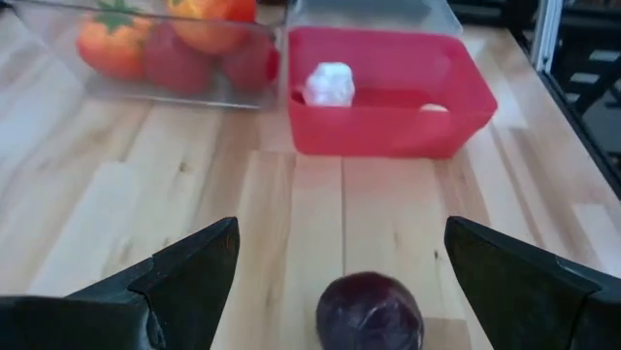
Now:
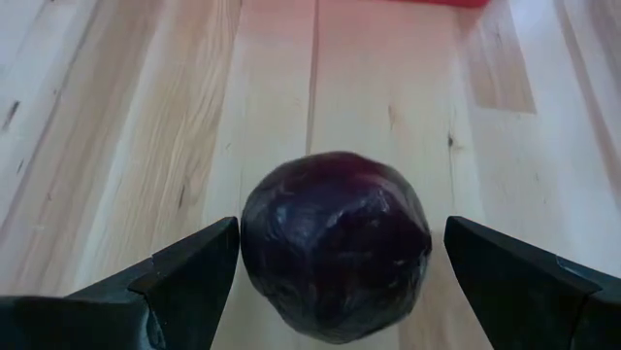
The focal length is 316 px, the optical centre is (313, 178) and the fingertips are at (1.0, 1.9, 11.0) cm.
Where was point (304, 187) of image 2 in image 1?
[352, 294]
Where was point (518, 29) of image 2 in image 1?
[476, 173]
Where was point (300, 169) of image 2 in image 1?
[348, 283]
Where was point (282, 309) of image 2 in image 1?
out of view
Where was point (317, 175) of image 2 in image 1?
[358, 290]
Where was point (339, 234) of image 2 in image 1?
[374, 322]
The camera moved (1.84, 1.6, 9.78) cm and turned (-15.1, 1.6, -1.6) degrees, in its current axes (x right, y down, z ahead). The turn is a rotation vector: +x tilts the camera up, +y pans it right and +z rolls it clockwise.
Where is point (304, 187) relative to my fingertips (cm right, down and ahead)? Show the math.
In image 1: (352, 294)
Lens distortion: small
Corrected for the turn = (352, 294) rotated by (15.1, -1.6, 1.6) degrees = (339, 207)
Disparity in x = 339 - 304 = 35 px
Pixels from centre = 339 - 313 = 26 px
Depth = (focal length · move right - pixels from centre · move ahead) / disparity = (316 · 1.84 - 26 · 9.78) / 35 = (581.44 - 254.28) / 35 = 327.16 / 35 = 9.3 cm
Right of the camera = (x - centre x) · depth / focal length = (304 - 313) · 9.3 / 316 = -0.3 cm
Down from the camera = (y - centre y) · depth / focal length = (187 - 178) · 9.3 / 316 = 0.3 cm
From the fingertips = (right, down, depth) - fingertips = (-0.3, 0.3, 9.3) - (1.0, 1.9, 11.0) = (-1.3, -1.6, -1.7) cm
Would closing now pinch that exact spot? no
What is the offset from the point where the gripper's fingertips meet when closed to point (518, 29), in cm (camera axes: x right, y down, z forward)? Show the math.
In image 1: (476, 173)
Lens distortion: small
Corrected for the turn = (476, 173) rotated by (15.1, -1.6, 1.6) degrees = (472, 93)
Disparity in y = 93 - 29 = 64 px
Pixels from centre = 93 - 178 = -85 px
Depth = (focal length · move down - pixels from centre · move ahead) / disparity = (316 · 1.6 - (-85) · 9.78) / 64 = (505.6 - (-831.3)) / 64 = 1336.9 / 64 = 20.9 cm
Right of the camera ≈ 13.8 cm
Down from the camera ≈ -10.0 cm
From the fingertips = (right, down, depth) - fingertips = (13.8, -10.0, 20.9) - (1.0, 1.9, 11.0) = (12.8, -11.9, 9.9) cm
Would closing now pinch that exact spot? no
